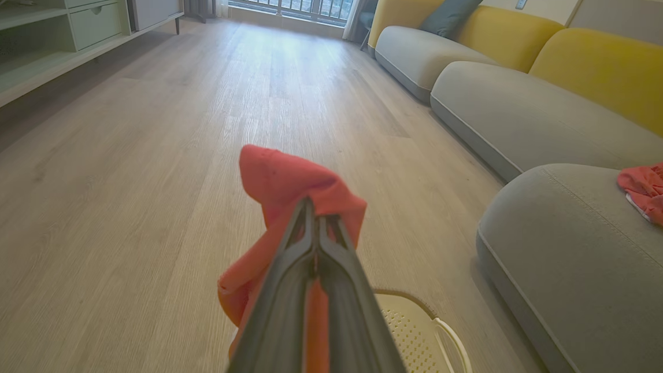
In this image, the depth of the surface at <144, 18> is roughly 57.8 inches.
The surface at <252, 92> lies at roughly 60.2 inches from the camera.
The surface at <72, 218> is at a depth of 26.7 inches.
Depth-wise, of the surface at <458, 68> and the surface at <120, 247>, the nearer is the surface at <120, 247>.
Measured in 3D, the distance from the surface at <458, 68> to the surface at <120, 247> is 67.8 inches.
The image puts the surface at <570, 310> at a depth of 20.5 inches.
